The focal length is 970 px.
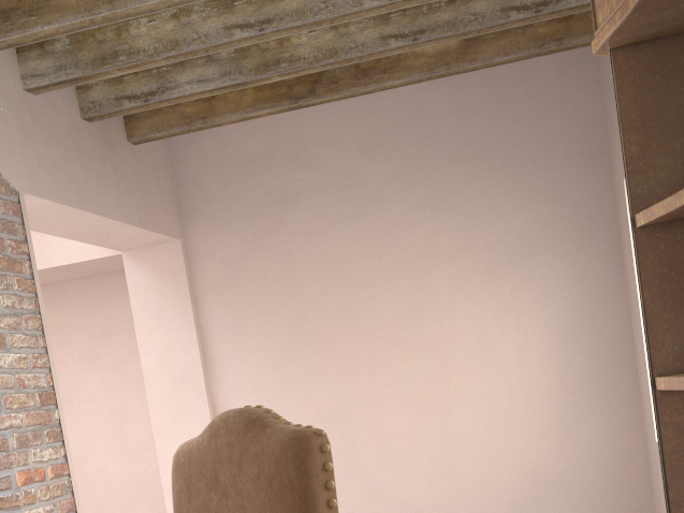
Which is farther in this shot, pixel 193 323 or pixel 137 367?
pixel 137 367

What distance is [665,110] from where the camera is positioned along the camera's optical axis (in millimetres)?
1749

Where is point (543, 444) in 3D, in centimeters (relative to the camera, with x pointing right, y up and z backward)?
(117, -107, -553)

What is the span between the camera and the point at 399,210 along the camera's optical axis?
583cm

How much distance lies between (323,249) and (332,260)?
8 centimetres

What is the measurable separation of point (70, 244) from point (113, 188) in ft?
3.93

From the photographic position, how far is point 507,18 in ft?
15.1

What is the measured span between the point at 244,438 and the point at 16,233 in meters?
2.64

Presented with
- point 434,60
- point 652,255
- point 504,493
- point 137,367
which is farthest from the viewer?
point 137,367

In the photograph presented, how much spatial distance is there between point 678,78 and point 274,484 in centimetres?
98

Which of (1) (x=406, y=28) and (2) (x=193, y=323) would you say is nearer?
(1) (x=406, y=28)

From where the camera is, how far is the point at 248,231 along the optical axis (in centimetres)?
601

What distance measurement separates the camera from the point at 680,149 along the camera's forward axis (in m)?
1.74

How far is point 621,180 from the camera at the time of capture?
5157mm

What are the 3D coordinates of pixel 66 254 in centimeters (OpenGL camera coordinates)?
(-172, 0, -624)

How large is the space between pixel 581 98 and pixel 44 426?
11.3ft

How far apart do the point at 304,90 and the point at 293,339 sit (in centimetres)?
144

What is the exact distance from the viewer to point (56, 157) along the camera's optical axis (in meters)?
4.64

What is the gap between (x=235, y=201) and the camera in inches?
238

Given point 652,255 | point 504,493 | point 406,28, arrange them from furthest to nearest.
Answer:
point 504,493 > point 406,28 > point 652,255

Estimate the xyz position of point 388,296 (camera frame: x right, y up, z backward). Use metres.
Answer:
(0.27, -0.24, -5.80)

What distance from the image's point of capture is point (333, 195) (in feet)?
19.4

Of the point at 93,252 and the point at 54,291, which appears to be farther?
the point at 54,291
